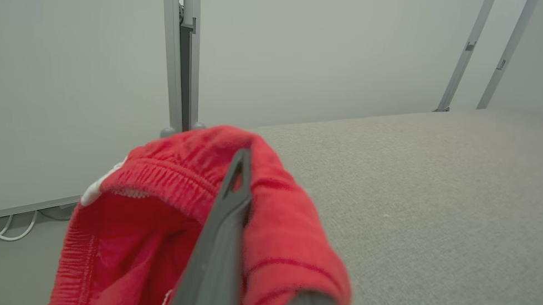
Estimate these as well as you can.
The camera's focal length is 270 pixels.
Question: What's the distance from my viewpoint to the point at (439, 26)?
Answer: 93.8 centimetres

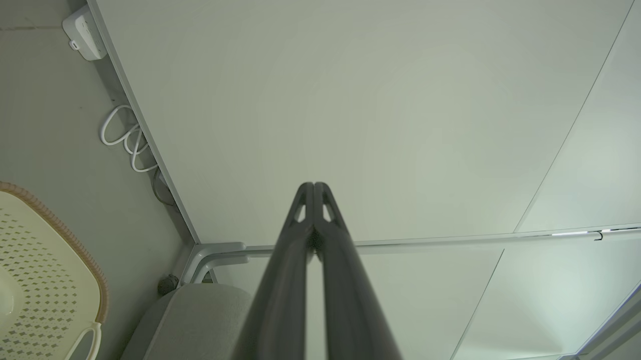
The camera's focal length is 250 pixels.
Question: What's the distance from my viewpoint to the point at (272, 25)?
Answer: 51.9 centimetres

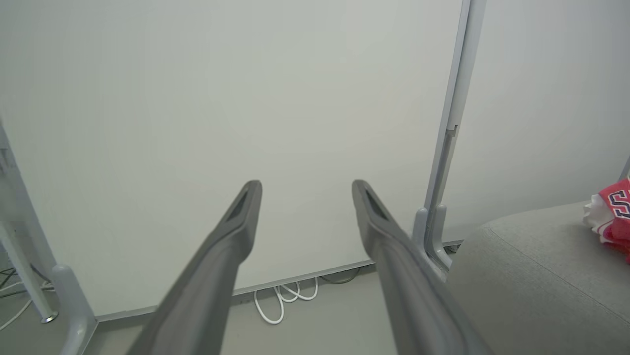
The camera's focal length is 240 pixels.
Question: What's the distance from my viewpoint to the point at (322, 205)?
Answer: 64.7 centimetres

